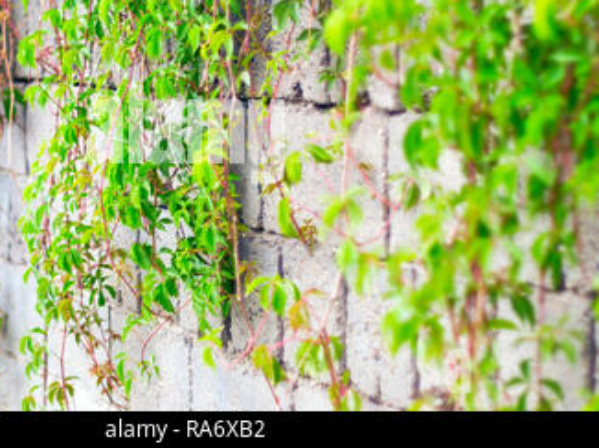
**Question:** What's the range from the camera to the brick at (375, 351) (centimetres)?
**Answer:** I'd say 206.3 centimetres.

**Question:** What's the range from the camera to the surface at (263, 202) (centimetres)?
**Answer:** I'd say 222.4 centimetres.

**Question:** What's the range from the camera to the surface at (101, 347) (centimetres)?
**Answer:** I'd say 257.8 centimetres.

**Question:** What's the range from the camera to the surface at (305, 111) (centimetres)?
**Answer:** I'd say 212.6 centimetres.

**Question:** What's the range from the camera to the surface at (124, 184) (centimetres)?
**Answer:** I'd say 227.9 centimetres.

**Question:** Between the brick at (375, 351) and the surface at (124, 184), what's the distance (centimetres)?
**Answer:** approx 52.6 centimetres

